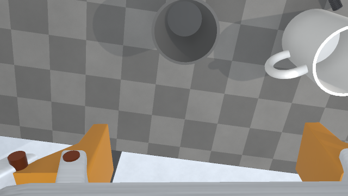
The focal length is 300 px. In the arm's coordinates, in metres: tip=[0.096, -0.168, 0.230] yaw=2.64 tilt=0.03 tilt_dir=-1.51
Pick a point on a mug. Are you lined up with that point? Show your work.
Mug: at (308, 46)
Going straight down, the gripper lands at: (187, 14)
Offset right in the image: about 0.126 m
Offset up in the image: about -0.022 m
Image right, in the arm's axes = (cos(yaw), sin(yaw)) = (cos(2.64), sin(2.64)) = (-0.877, 0.481)
Image up, in the arm's axes = (-sin(yaw), cos(yaw)) = (-0.481, -0.877)
Move = offset right * image right + offset up * image up = 0.126 * (-0.877, 0.481) + (-0.022) * (-0.481, -0.877) = (-0.100, 0.080) m
Goal = tip + move = (0.096, -0.168) + (-0.100, 0.080) = (-0.004, -0.088) m
Length of the move = sqrt((-0.100)^2 + 0.080^2) = 0.128 m
Lined up (within 0.02 m)? 0.128 >= 0.02, so no
